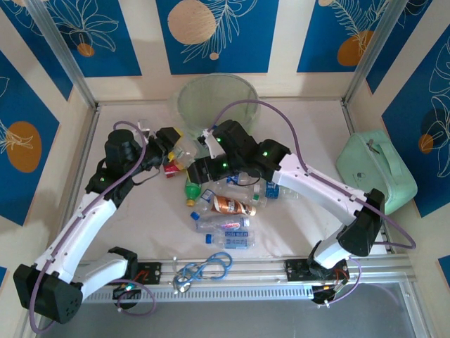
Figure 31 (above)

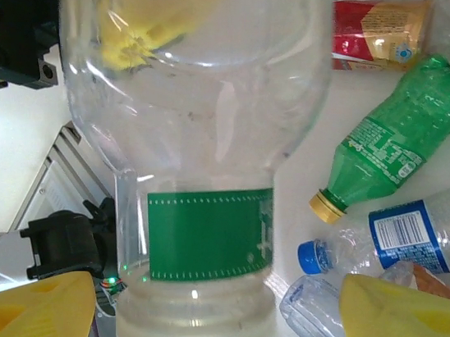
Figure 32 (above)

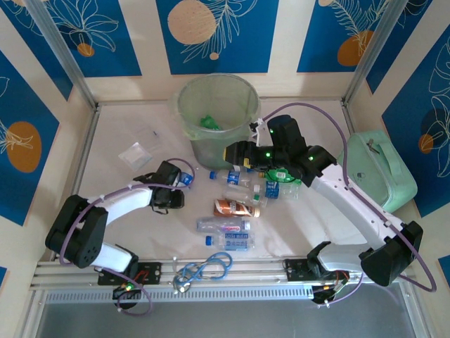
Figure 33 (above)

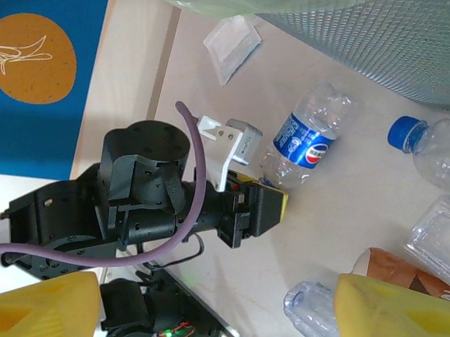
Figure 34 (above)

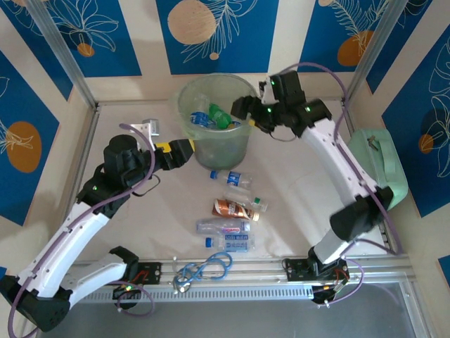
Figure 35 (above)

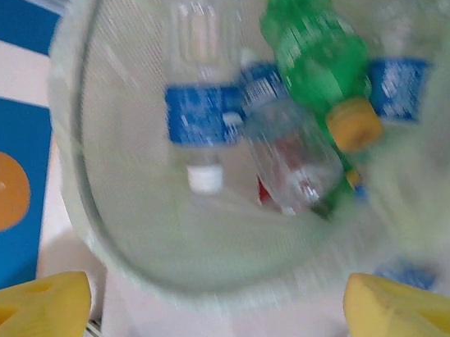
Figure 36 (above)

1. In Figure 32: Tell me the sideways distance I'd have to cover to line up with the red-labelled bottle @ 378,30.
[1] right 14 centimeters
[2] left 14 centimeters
1
